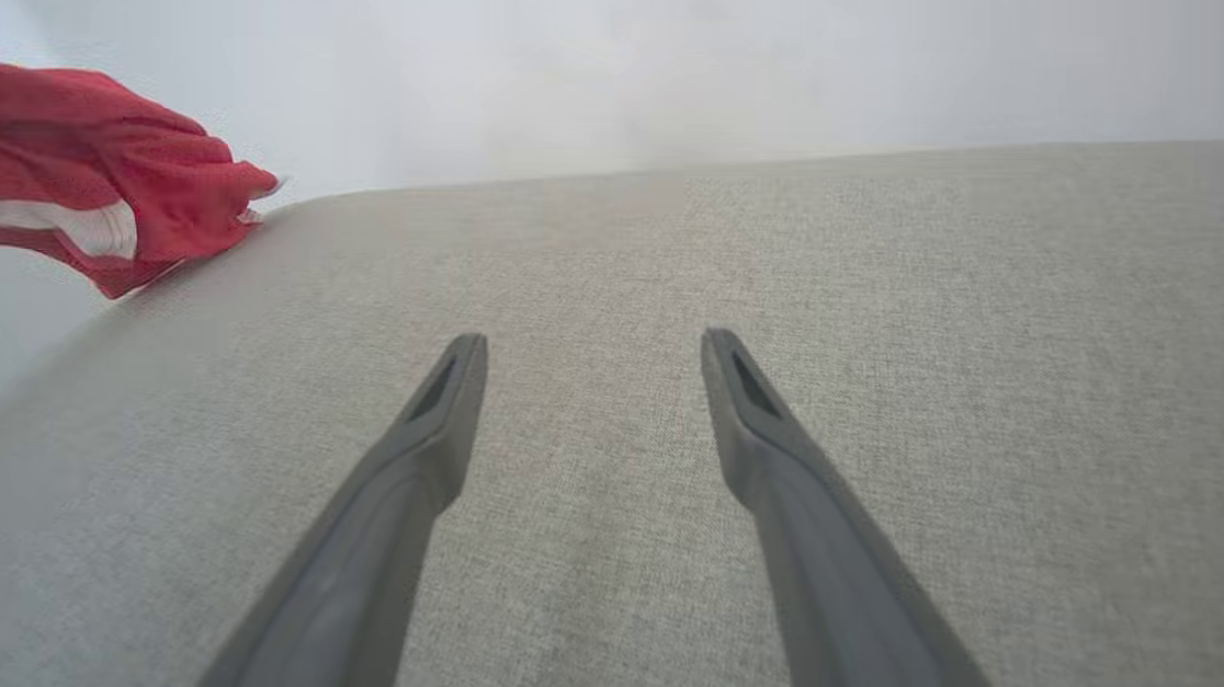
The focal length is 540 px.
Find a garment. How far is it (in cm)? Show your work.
Pixel: (66, 170)
Edge pixels: (49, 255), (108, 78)
Size in the image = sqrt((108 - 49)**2 + (255 - 78)**2) = 187 px
Real size ~ 13.0 cm
Distance from the camera = focal length * real size / size in the image = 540 * 13.0 / 187 = 37.5 cm
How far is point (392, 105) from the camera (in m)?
0.623
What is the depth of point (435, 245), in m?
0.333
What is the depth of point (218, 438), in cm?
23.3
